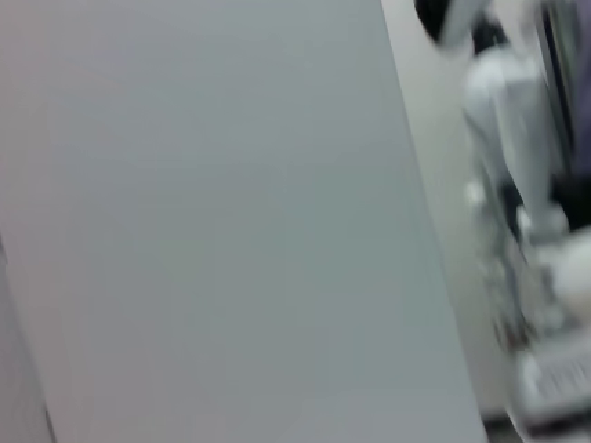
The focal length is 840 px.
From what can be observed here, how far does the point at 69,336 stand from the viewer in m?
0.707

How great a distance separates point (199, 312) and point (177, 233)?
0.232 ft

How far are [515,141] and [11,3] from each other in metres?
0.842

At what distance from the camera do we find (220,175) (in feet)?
2.343

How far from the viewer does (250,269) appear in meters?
0.726

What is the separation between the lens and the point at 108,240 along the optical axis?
0.707m

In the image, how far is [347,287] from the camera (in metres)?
0.739

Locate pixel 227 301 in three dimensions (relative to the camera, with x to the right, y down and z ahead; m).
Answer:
(-0.059, 0.069, 0.726)

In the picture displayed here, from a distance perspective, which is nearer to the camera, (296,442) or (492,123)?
(296,442)

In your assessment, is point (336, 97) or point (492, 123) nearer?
point (336, 97)

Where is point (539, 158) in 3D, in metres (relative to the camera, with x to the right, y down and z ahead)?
(0.374, -0.098, 1.296)

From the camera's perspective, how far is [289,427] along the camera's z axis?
74.2 centimetres

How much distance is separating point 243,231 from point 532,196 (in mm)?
713

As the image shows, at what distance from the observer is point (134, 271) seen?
712mm

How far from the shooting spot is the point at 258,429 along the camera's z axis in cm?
73.9

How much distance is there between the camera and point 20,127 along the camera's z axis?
68.7cm

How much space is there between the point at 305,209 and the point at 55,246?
0.212 m

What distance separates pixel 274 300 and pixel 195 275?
0.235 ft

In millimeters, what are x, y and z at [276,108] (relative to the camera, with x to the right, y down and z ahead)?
(-16, -97, 715)

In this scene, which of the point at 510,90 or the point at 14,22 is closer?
the point at 14,22

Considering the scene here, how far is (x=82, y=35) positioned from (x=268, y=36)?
0.153 metres
